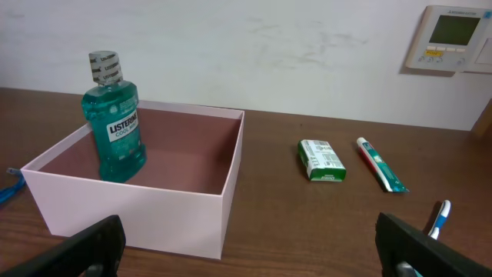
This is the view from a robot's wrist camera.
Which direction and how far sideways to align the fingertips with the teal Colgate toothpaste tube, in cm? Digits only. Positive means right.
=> +22.9
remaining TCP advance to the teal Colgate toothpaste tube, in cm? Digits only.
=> 26.1
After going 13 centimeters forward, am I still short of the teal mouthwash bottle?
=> yes
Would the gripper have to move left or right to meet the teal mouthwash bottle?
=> left
